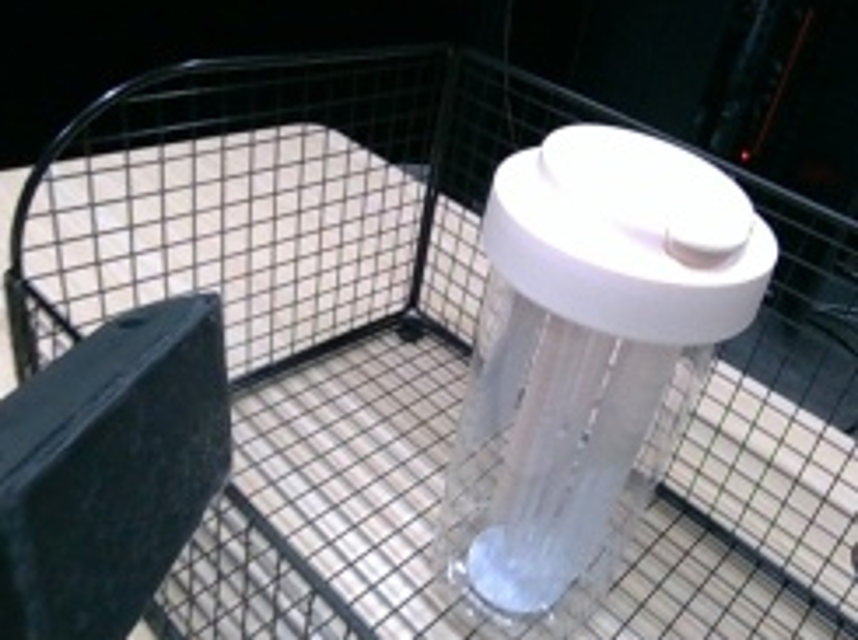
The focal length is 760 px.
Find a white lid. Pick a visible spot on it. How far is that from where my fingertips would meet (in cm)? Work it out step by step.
Where the fingertips would meet: at (563, 310), depth: about 11.2 cm
White lid: at (632, 239), depth: about 19.3 cm
Forward = object depth - fingertip depth = 19.3 - 11.2 = 8.1 cm
Right of the fingertips: about 2.4 cm
Down from the fingertips: about -1.3 cm
Total distance = sqrt(forward^2 + right^2 + down^2) = sqrt(8.1^2 + 2.4^2 + (-1.3)^2) = 8.5 cm
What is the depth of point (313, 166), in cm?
59.9
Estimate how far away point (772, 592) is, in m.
0.330
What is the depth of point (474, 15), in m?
1.575
